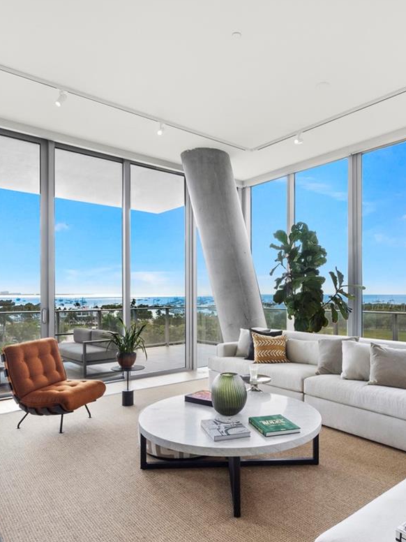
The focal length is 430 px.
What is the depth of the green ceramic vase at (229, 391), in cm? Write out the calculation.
Endpoints: (229, 372), (229, 416)
Physical span ≈ 28.8 cm
Span in the image = 416 − 372 = 44 px
Depth = focal length × physical span / span in the image = 430 × 28.8 / 44 = 281.5 cm
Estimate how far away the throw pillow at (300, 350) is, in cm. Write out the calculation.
Endpoints: (286, 350), (318, 350)
Physical span ≈ 36.1 cm
Span in the image = 318 − 286 = 32 px
Depth = focal length × physical span / span in the image = 430 × 36.1 / 32 = 485.1 cm
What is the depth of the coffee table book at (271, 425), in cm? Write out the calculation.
Endpoints: (252, 427), (296, 424)
Physical span ≈ 26.4 cm
Span in the image = √((296 − 252)² + (427 − 424)²) = 44 px
Depth = focal length × physical span / span in the image = 430 × 26.4 / 44 = 258.0 cm
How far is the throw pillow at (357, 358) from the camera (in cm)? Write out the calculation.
Endpoints: (355, 341), (355, 380)
Physical span ≈ 35.2 cm
Span in the image = 380 − 341 = 39 px
Depth = focal length × physical span / span in the image = 430 × 35.2 / 39 = 388.1 cm
